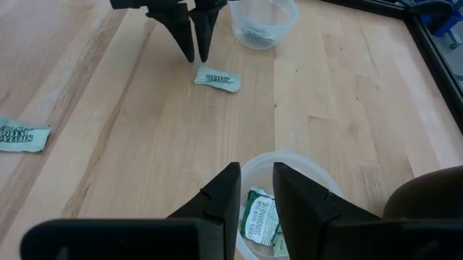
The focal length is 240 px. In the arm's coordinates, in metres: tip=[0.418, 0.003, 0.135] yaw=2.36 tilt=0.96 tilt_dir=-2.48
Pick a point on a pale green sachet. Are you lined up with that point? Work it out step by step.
Pale green sachet: at (23, 136)
Where the gripper would land if it went straight down: (220, 230)
Gap right in the image ≈ -0.202 m
Gap up in the image ≈ 0.080 m
Image right, in the arm's axes = (cos(yaw), sin(yaw)) = (cos(2.36), sin(2.36)) = (-0.710, 0.704)
Image up, in the arm's axes = (-sin(yaw), cos(yaw)) = (-0.704, -0.710)
Move = gap right × image right + gap up × image up = -0.202 × (-0.710, 0.704) + 0.080 × (-0.704, -0.710) = (0.087, -0.199) m
New position = tip + move = (0.418, 0.003) + (0.087, -0.199) = (0.505, -0.196) m
Distance to move = √(0.087² + (-0.199)²) = 0.217 m
Lined up (within 0.02 m)? 0.217 ≥ 0.02, so no
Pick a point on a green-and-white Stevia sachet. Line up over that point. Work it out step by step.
Green-and-white Stevia sachet: at (259, 222)
Where the gripper would land if it went straight down: (220, 230)
Gap right in the image ≈ 0.036 m
Gap up in the image ≈ 0.006 m
Image right, in the arm's axes = (cos(yaw), sin(yaw)) = (cos(2.36), sin(2.36)) = (-0.710, 0.704)
Image up, in the arm's axes = (-sin(yaw), cos(yaw)) = (-0.704, -0.710)
Move = gap right × image right + gap up × image up = 0.036 × (-0.710, 0.704) + 0.006 × (-0.704, -0.710) = (-0.030, 0.021) m
New position = tip + move = (0.418, 0.003) + (-0.030, 0.021) = (0.388, 0.024) m
Distance to move = √((-0.030)² + 0.021²) = 0.037 m
Lined up before the move (within 0.02 m)? 0.037 ≥ 0.02, so no
